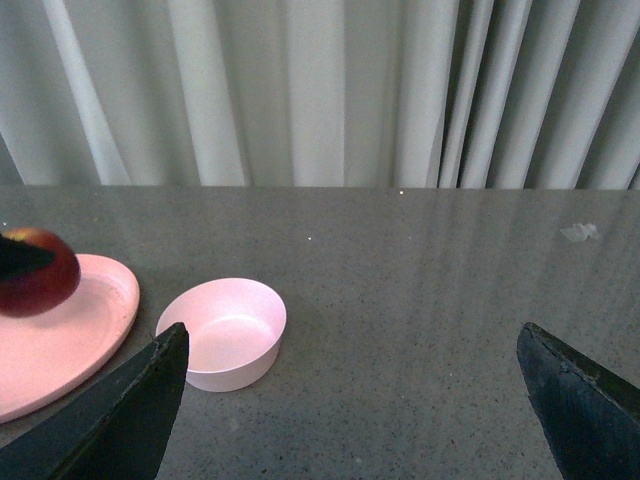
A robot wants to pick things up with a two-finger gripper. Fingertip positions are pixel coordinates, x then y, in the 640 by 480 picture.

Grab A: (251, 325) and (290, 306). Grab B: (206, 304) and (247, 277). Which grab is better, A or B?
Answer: A

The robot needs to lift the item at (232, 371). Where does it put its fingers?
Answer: [[261, 330], [295, 322]]

